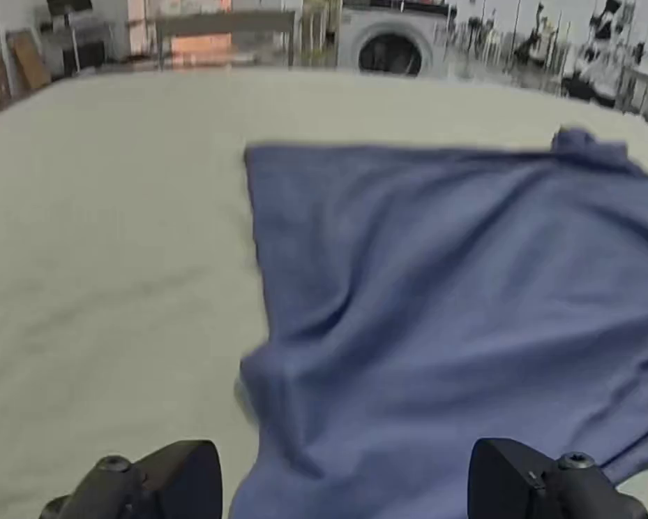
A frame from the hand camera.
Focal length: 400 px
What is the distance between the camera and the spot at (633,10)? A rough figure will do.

~462 cm

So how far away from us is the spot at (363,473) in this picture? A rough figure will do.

~17 cm

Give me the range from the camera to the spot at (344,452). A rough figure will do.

~18 cm

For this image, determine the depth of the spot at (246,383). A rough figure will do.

~21 cm

